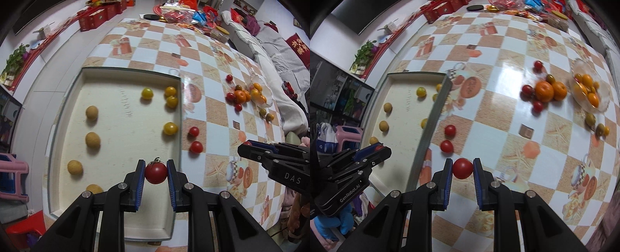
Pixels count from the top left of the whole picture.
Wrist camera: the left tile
In this picture, how far from the camera is the surface at column 75, row 153 (inches)? Leave out the unit.

6.7

What's the distance to the surface at column 229, row 102 from the camera position (inches)? Leave out the unit.

10.3

Has the surface at column 116, row 75 got more than 14 in of space between it and the camera?

nope

Less than 2 in from the camera: is that where the stemmed tomato @ column 156, row 173 is?

nope

Checking: how far is the surface at column 231, row 202 from my camera right now (inches)? Leave out the unit.

2.2

How far away does the surface at column 189, row 45 sit from the point where this was shot (inches)? Leave out the unit.

12.3

